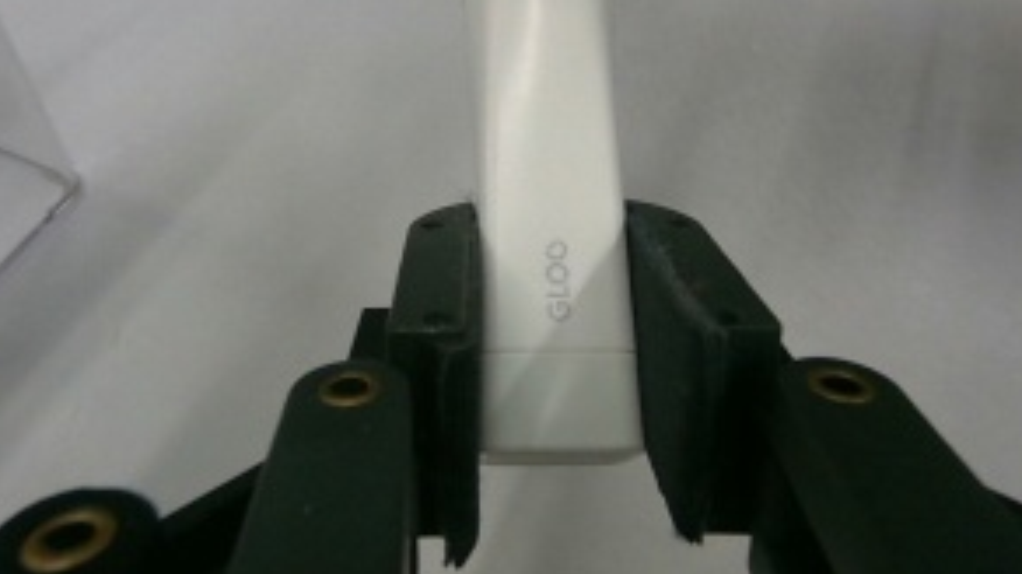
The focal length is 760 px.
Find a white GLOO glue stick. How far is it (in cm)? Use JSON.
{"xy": [561, 407], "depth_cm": 7.8}
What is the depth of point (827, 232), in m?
0.197
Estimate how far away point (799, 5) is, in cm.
25.8
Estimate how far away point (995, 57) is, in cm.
24.8
